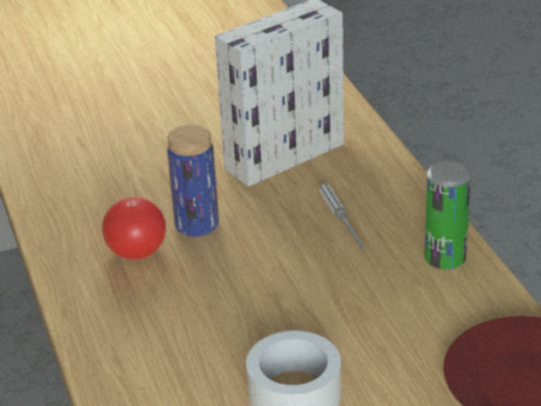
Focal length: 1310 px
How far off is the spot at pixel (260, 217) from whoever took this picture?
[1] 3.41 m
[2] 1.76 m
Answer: [2] 1.76 m
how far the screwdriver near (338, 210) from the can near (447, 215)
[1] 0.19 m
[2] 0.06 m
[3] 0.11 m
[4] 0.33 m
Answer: [1] 0.19 m
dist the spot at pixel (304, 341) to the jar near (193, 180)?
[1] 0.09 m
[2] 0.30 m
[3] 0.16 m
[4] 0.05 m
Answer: [2] 0.30 m
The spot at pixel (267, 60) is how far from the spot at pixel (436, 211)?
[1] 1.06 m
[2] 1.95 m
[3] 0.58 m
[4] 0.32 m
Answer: [4] 0.32 m
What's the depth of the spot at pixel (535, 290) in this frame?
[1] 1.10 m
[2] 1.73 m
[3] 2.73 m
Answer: [3] 2.73 m
